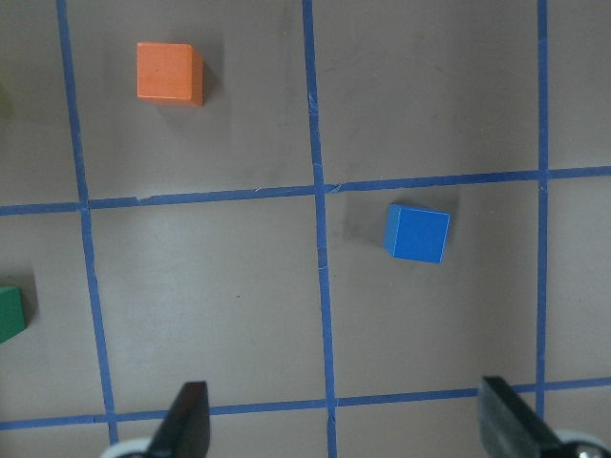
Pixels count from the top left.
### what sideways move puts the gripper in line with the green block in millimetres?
left 315 millimeters

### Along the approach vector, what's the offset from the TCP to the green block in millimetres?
roughly 286 millimeters

